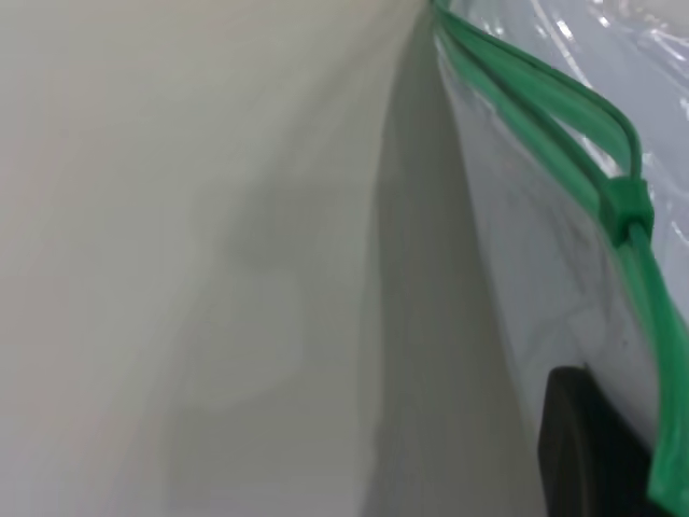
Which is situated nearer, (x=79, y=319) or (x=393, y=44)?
(x=79, y=319)

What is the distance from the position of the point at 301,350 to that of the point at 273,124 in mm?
86

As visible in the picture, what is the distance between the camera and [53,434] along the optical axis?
0.560ft

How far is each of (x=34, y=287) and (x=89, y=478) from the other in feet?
0.193

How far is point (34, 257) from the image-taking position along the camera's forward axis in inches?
7.65

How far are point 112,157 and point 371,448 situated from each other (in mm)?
124

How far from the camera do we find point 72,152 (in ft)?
0.704

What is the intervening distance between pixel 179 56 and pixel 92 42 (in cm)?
3.0

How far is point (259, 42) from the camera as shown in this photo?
0.823 ft

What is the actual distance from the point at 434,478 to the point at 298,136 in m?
0.123

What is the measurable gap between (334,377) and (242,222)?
60 millimetres

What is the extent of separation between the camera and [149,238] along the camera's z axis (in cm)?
20.4

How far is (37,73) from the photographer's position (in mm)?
227

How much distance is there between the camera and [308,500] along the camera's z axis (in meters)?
0.175

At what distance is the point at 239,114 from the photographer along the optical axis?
0.761 ft

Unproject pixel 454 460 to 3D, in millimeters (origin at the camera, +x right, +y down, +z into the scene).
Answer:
(29, 54, 183)

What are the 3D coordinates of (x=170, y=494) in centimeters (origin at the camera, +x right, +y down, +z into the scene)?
(-4.5, 5.7, 16.6)

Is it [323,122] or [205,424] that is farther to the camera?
[323,122]

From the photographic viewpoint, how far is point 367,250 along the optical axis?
21.3 cm

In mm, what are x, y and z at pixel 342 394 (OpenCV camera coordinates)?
(-3, 36, 187)

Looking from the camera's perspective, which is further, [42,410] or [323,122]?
[323,122]
